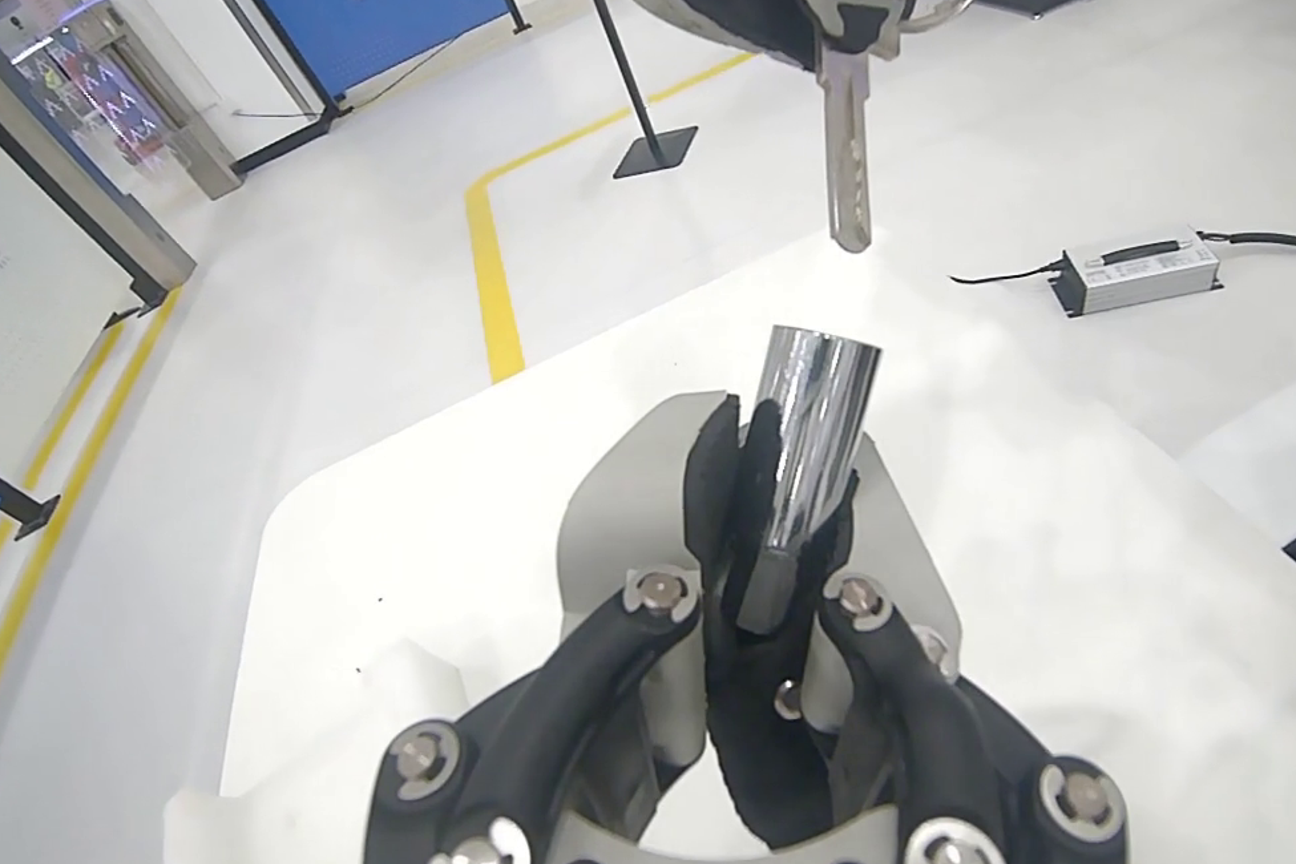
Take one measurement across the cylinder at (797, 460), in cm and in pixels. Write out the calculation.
True span ≈ 5.1 cm
Edge pixels: (757, 633), (828, 334)
Apparent span = sqrt((828 - 757)^2 + (633 - 334)^2) = 307 px
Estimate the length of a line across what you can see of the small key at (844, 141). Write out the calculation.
True span ≈ 3.3 cm
Edge pixels: (843, 53), (846, 248)
Apparent span = sqrt((846 - 843)^2 + (248 - 53)^2) = 195 px
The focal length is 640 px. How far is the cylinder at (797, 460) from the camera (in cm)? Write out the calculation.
Depth = focal length * true span / apparent span = 640 * 5.1 / 307 = 10.6 cm
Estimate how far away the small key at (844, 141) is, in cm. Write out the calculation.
Depth = focal length * true span / apparent span = 640 * 3.3 / 195 = 10.8 cm
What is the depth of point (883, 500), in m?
0.111
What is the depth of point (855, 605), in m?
0.089
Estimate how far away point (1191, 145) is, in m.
1.538
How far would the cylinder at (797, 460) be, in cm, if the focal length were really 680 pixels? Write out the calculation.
Depth = focal length * true span / apparent span = 680 * 5.1 / 307 = 11.3 cm
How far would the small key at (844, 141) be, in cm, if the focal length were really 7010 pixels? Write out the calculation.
Depth = focal length * true span / apparent span = 7010 * 3.3 / 195 = 118.6 cm
